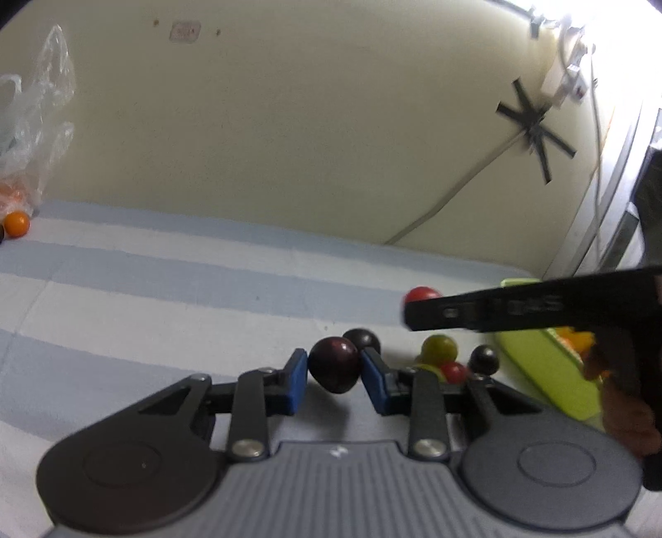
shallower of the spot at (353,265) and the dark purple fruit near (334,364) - The dark purple fruit near (334,364).
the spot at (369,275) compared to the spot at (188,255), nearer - The spot at (188,255).
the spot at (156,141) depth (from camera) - 28 centimeters.
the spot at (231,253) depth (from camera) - 28 centimeters.
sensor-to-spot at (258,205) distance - 36 centimeters.
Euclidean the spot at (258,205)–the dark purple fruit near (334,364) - 28 centimeters.
